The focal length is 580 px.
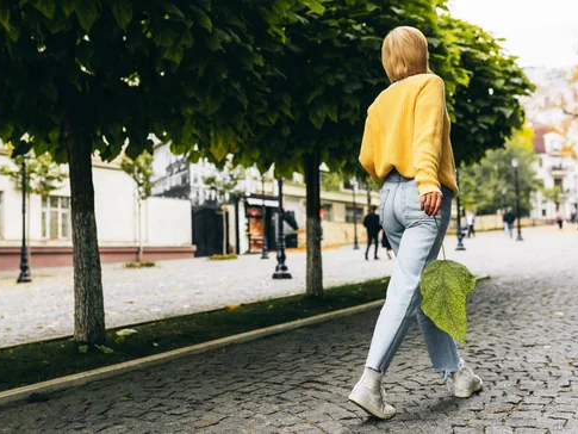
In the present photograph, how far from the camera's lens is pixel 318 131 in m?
7.90

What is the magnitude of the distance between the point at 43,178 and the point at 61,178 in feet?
6.42

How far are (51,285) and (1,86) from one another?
11.7 meters

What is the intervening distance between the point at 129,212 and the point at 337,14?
923 inches

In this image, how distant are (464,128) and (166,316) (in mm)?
5482

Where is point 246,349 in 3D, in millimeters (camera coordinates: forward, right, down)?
(5841, -432, 1335)

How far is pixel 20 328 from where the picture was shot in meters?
7.86

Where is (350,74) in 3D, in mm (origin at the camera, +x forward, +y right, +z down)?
(6757, 715, -1646)

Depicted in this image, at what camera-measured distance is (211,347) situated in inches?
231

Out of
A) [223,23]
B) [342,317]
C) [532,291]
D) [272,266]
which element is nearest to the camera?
[223,23]

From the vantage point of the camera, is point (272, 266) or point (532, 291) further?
point (272, 266)

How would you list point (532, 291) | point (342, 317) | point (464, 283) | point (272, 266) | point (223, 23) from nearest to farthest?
point (464, 283)
point (223, 23)
point (342, 317)
point (532, 291)
point (272, 266)

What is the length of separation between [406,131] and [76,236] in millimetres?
3747

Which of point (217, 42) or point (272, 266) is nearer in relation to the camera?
point (217, 42)

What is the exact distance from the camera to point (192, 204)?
34.3 m

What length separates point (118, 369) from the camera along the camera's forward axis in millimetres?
4983

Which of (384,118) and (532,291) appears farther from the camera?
(532,291)

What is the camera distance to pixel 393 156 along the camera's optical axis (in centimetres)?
337

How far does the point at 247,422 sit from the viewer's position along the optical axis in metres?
3.49

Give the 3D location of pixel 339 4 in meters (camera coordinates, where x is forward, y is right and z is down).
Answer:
(7.41, 0.63, -2.70)

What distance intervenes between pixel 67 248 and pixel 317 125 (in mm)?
21256

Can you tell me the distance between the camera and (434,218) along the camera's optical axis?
10.9ft

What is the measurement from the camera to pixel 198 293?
1192cm
